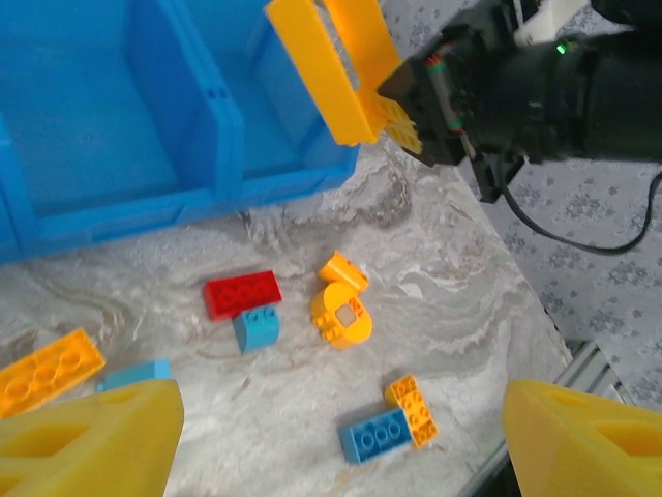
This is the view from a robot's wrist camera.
Prompt: From which side of the photo should a sideways-moving cover start so that the studded blue brick at column 366, row 440 stays visible longer than the light blue lego at column 256, row 325, right or left?
(A) right
(B) left
Response: (B) left

Prompt: Ranking the objects by how close they appear to the image's bottom edge, closest first, does the studded blue brick at column 366, row 440 rank above the light blue lego at column 256, row 325?
(A) no
(B) yes
Response: (B) yes

Prompt: If the light blue lego at column 256, row 325 tows the studded blue brick at column 366, row 440 behind it, which way is the pair heading in the image, right or left?
(A) right
(B) left
Response: (B) left

Prompt: Which of the light blue lego at column 256, row 325 or the studded blue brick at column 366, row 440 leaves more empty space between itself and the bottom of the image?
(A) the light blue lego
(B) the studded blue brick
Response: (A) the light blue lego

